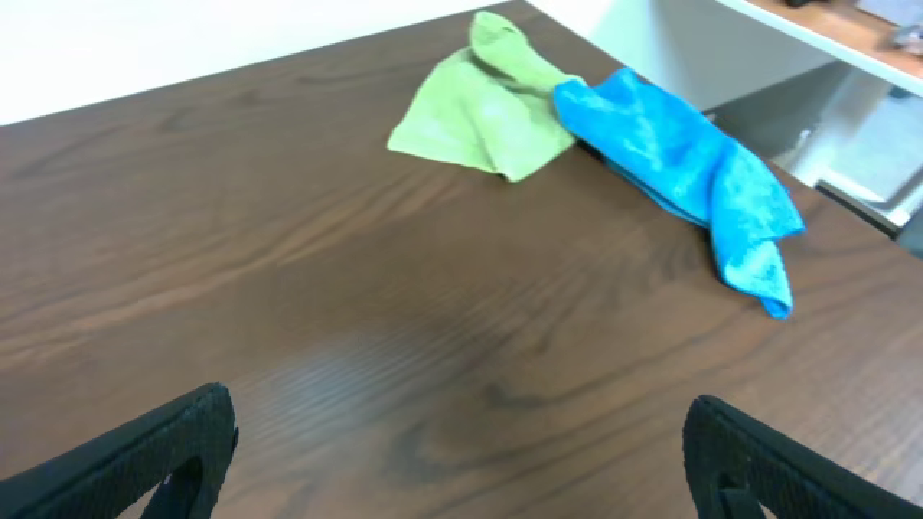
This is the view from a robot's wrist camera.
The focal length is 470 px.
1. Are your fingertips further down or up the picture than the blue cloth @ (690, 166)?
Down.
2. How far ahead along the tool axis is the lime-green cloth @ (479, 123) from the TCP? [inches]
About 17.2 in.
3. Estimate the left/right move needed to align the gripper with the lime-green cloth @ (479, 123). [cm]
Right by 2.0 cm.
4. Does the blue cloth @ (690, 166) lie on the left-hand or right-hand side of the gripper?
Right.
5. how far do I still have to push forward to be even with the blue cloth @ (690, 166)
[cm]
About 35.2 cm.
